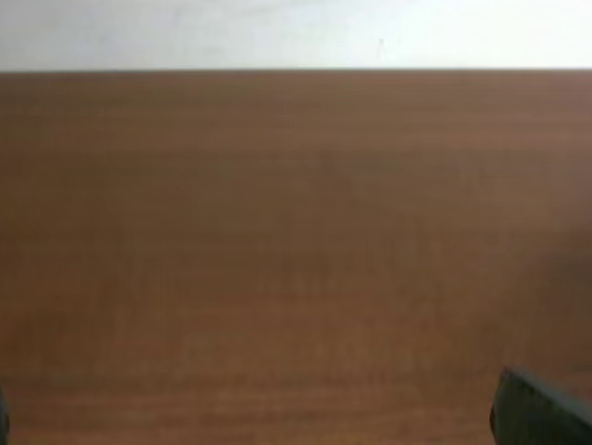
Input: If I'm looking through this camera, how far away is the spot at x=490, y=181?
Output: about 0.460 metres
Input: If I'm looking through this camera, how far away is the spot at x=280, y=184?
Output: about 0.444 metres
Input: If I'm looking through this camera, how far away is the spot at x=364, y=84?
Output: about 0.564 metres
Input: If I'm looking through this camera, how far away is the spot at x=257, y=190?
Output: about 0.437 metres
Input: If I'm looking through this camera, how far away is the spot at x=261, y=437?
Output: about 0.290 metres
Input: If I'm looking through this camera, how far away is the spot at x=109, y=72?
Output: about 0.566 metres
